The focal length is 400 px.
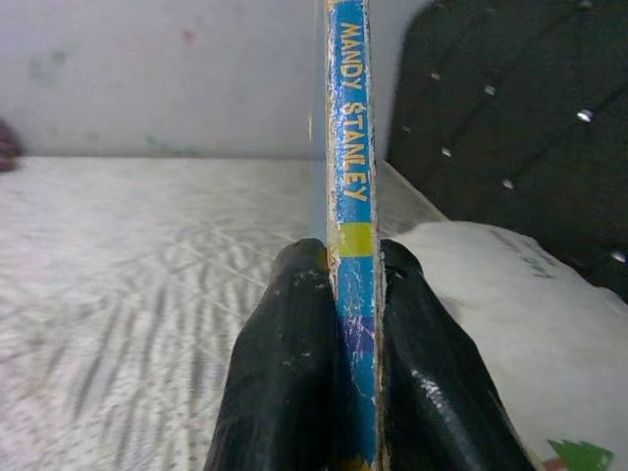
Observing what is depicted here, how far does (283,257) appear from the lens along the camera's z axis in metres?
0.085

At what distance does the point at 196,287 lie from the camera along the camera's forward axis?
2.426 ft

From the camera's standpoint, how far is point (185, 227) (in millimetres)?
929

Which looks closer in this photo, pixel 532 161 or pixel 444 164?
pixel 532 161

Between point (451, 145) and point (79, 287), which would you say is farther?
point (451, 145)

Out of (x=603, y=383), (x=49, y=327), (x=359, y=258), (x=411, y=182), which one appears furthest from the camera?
(x=411, y=182)

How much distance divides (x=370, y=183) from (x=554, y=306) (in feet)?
1.725

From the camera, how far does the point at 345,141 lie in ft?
0.272

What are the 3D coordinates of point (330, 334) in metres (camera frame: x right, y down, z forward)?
(0.002, 0.016, 0.064)

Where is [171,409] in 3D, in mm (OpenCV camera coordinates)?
(-189, 227, 515)

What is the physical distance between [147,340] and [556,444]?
546 millimetres

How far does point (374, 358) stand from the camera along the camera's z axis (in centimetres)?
6.6

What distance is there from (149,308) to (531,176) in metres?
0.759

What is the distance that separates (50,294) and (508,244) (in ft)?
2.572

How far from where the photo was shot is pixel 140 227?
2.998 feet

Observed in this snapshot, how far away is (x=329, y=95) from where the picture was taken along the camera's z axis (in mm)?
89

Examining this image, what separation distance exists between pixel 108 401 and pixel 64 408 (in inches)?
2.01

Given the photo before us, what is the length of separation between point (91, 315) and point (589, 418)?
2.277ft

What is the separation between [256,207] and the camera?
1.045 m

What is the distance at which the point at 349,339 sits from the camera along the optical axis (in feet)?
0.221

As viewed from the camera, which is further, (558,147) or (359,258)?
(558,147)

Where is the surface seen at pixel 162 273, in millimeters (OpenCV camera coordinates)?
(-299, 75, 768)

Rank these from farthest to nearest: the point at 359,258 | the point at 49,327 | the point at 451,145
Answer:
the point at 451,145 → the point at 49,327 → the point at 359,258
